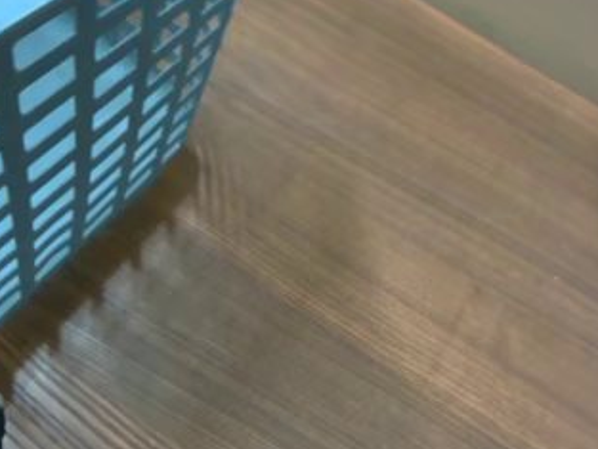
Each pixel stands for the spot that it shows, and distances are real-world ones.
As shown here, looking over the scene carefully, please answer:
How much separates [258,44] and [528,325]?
0.328 meters

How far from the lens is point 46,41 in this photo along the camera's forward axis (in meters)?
0.196

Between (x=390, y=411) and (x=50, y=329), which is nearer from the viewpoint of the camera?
(x=50, y=329)

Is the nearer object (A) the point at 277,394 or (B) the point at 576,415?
(A) the point at 277,394

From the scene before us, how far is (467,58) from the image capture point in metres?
0.617

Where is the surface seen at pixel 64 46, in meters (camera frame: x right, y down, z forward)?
(-0.079, -0.060, 0.207)

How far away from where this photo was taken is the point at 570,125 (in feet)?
1.984

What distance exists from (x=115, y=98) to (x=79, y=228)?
0.349ft

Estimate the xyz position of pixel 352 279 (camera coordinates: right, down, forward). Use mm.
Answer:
(39, 40, 454)

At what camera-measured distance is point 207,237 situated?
441mm

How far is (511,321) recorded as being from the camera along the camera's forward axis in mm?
470

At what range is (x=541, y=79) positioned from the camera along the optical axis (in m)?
0.631

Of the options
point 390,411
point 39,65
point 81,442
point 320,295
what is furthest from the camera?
point 320,295

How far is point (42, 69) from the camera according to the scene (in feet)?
0.672

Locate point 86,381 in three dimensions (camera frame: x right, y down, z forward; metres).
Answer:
(-0.125, 0.092, 0.373)

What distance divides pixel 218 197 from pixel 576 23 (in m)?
0.405

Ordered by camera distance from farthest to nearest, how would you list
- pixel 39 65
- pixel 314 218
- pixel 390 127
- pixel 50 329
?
pixel 390 127
pixel 314 218
pixel 50 329
pixel 39 65

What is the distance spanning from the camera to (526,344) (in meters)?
0.463

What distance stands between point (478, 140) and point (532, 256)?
120 millimetres

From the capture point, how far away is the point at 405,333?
0.443m

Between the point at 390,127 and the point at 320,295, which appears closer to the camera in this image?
the point at 320,295

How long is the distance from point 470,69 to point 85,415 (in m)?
0.467

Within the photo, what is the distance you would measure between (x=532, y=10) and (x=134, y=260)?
1.522 feet
